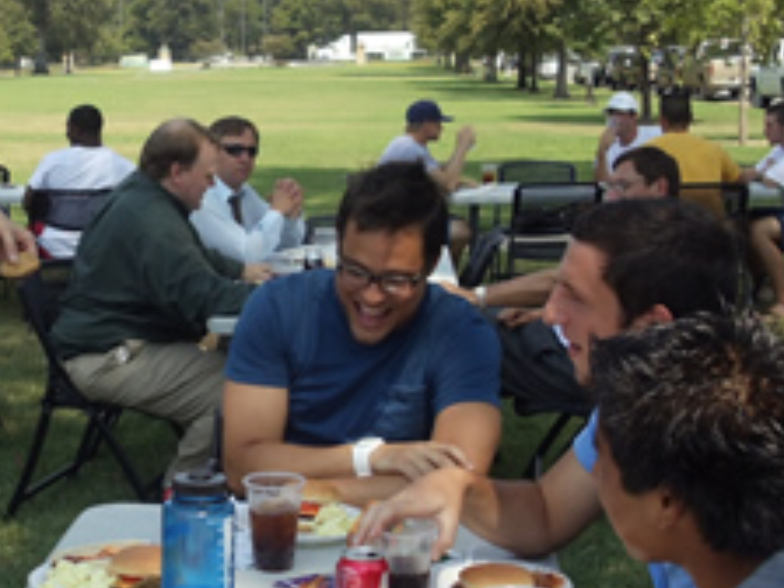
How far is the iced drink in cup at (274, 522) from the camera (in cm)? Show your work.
Endpoints: (274, 472), (274, 573)
Real size: about 18.7 cm
Apparent size = 573 - 472 = 101 px
Focal length: about 1340 px
Distance from the camera = focal length * real size / apparent size = 1340 * 18.7 / 101 = 248.1 cm
